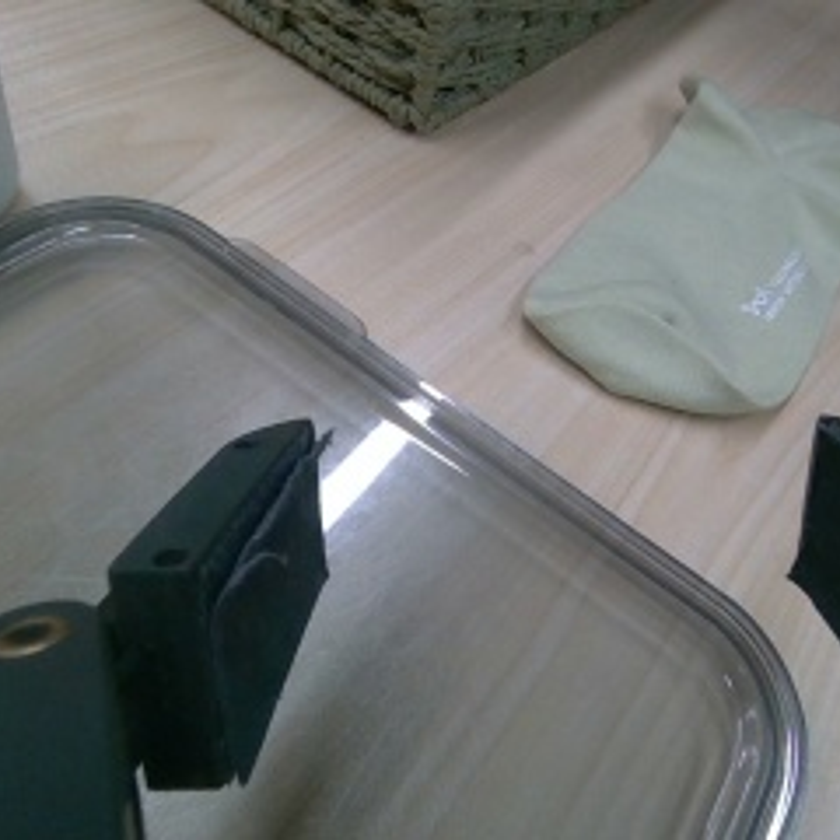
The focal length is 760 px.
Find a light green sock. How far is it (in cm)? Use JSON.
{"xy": [729, 264], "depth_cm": 23.7}
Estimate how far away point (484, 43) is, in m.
0.235
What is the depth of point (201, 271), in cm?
18.3
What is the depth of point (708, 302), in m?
0.224
